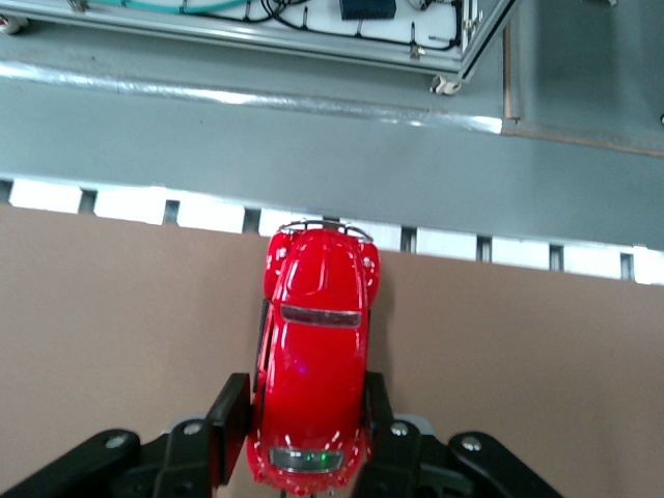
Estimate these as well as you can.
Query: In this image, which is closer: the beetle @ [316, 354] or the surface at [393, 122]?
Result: the beetle @ [316, 354]
